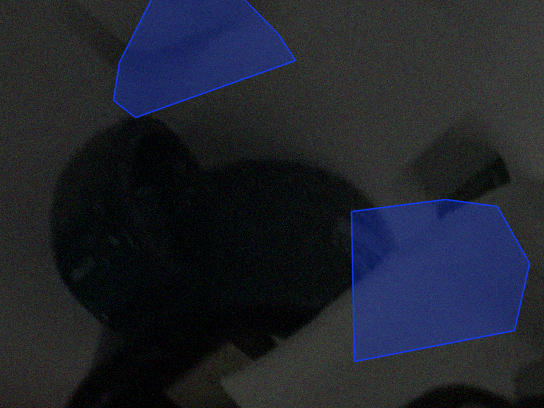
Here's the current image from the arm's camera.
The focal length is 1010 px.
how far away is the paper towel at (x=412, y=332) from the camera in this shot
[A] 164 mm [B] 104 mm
A

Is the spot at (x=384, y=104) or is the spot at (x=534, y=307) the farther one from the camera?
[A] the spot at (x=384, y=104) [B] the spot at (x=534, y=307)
A

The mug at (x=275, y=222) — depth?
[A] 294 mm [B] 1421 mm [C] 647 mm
A

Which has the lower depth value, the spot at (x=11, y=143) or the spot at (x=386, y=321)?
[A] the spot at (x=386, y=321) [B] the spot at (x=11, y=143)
A

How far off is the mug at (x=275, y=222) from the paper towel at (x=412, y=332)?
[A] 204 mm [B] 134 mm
B

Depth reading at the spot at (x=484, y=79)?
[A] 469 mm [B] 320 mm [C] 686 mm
B

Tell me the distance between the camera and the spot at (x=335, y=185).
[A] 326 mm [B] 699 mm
A

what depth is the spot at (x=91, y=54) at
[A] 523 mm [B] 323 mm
B

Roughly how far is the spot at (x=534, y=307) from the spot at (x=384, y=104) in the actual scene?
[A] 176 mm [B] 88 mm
A

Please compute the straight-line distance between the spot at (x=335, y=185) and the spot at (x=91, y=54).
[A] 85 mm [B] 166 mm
A

